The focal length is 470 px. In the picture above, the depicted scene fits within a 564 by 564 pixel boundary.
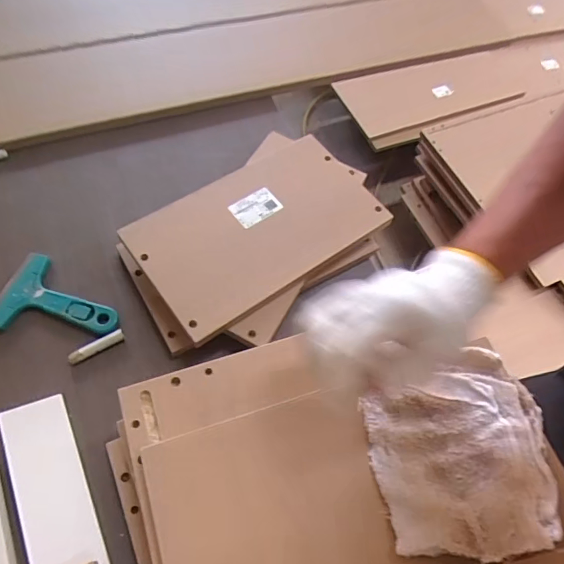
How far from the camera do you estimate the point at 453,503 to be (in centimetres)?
38.1

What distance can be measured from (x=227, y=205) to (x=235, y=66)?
1.280ft

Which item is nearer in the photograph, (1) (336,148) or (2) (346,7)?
(2) (346,7)

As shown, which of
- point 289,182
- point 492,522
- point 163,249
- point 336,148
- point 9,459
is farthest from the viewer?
point 336,148

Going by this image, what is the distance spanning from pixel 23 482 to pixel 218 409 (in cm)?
20.0

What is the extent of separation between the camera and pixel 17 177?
631 millimetres

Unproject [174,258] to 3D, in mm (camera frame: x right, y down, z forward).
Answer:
(-123, -27, 541)

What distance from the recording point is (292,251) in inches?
22.46

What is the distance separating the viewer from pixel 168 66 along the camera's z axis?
2.590ft

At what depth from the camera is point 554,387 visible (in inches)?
21.51

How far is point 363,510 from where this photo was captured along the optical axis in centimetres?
39.2

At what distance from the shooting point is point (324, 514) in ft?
1.283

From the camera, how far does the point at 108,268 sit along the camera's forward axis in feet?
1.918

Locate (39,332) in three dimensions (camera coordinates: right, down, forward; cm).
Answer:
(-27.7, 5.7, 53.6)

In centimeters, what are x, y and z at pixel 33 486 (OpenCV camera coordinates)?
(-23.7, 19.5, 44.6)

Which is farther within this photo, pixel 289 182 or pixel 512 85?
pixel 512 85

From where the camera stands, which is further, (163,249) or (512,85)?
(512,85)

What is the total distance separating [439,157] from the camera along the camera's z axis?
1256 millimetres

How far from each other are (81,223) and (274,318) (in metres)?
0.286

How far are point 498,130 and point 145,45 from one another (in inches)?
38.76

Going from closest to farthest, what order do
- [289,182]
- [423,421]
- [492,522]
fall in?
1. [492,522]
2. [423,421]
3. [289,182]

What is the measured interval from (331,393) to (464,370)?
0.421 feet

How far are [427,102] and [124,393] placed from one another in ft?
4.781
